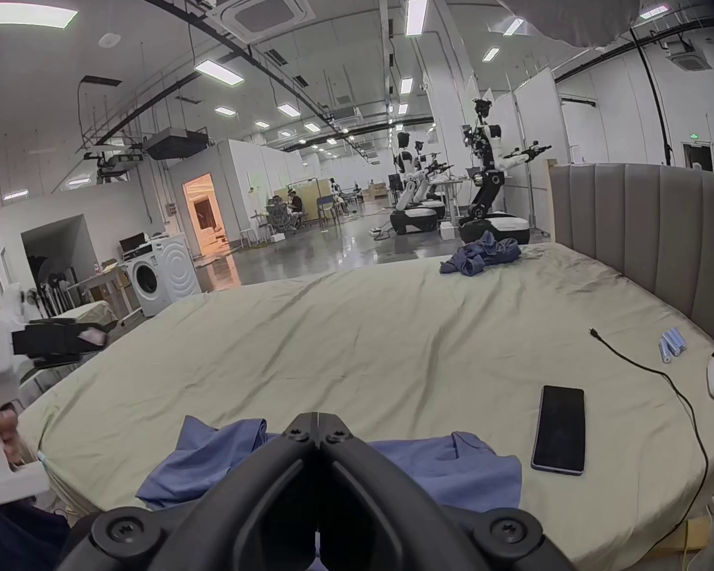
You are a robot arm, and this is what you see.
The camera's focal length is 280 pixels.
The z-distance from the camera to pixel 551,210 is 1.07 meters.
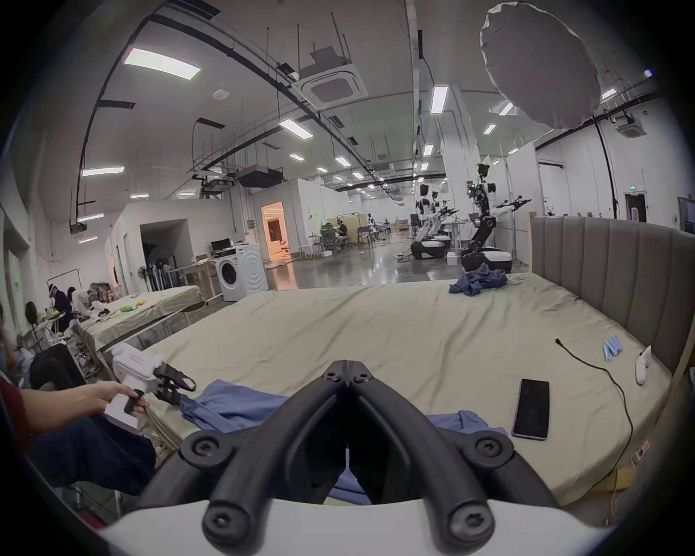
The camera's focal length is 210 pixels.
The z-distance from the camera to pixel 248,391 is 0.43 meters.
